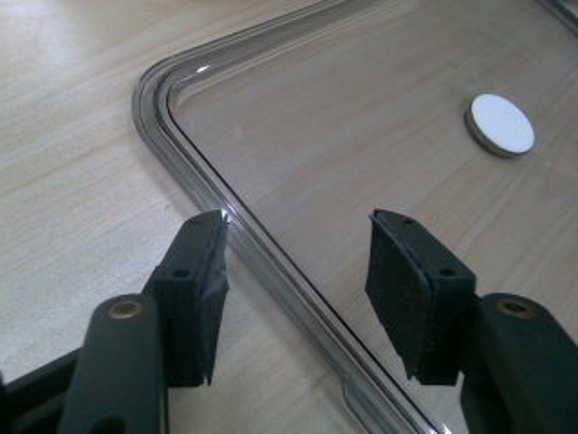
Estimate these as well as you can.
Check the photo: how much farther is pixel (521, 257) than pixel (230, 259), in cm? Number only.
Answer:
4.5
How far from the camera would you say pixel (120, 170) is, in cm? Number only.
Answer:
13.3
If I'm looking through this camera, how far away is pixel (566, 192), in cm? Number only.
Answer:
20.8
Which is more close to camera, pixel (177, 411) or pixel (503, 319)?
Answer:
pixel (503, 319)
Measure how far pixel (362, 140) and pixel (566, 192) are from each other. In cm, please. Number only.
Answer:
11.4
How far off is pixel (362, 140) from whoever took this picture, in cm? Number only.
Answer:
17.6
Say how far pixel (503, 319) is from pixel (521, 257). In cm, please. Number only.
Answer:
13.0
